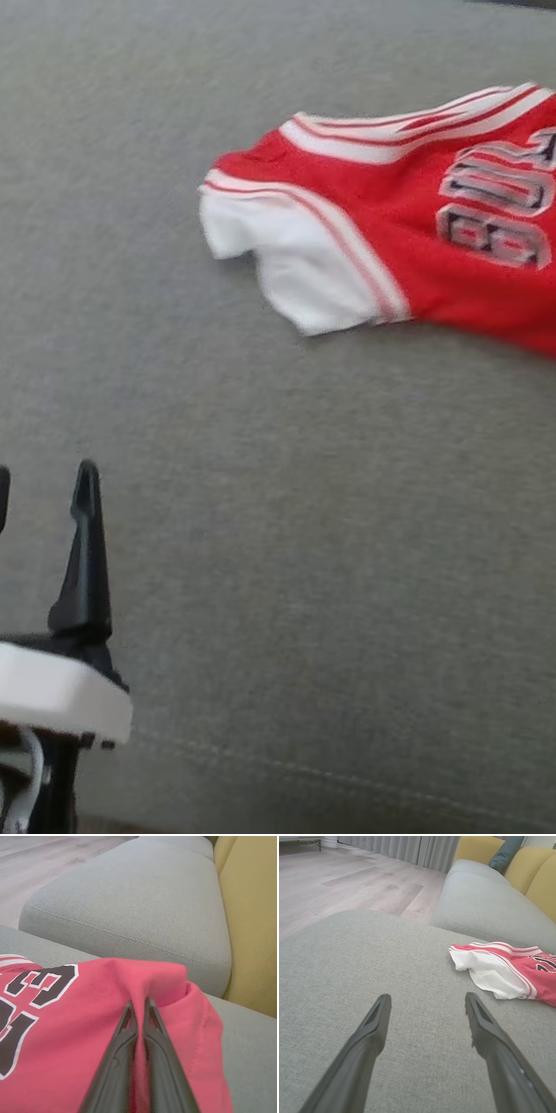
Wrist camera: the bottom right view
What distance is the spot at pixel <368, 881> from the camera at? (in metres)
1.938m
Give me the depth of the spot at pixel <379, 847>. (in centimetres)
342.9cm
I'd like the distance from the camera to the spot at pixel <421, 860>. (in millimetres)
3435mm
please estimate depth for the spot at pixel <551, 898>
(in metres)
1.053m
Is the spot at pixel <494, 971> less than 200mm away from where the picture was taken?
no
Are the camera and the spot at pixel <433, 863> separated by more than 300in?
no
